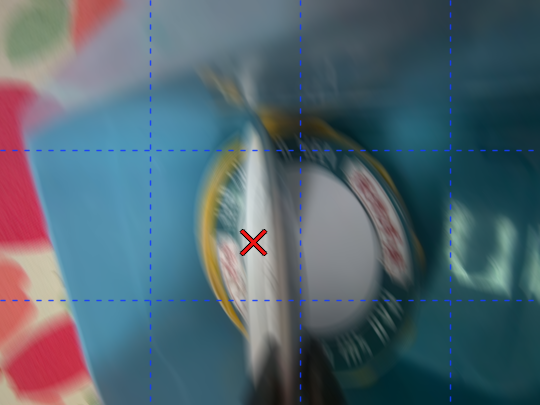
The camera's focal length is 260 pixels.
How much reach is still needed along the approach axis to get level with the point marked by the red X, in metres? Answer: 0.068 meters
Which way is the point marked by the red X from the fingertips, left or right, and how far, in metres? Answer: left 0.021 meters
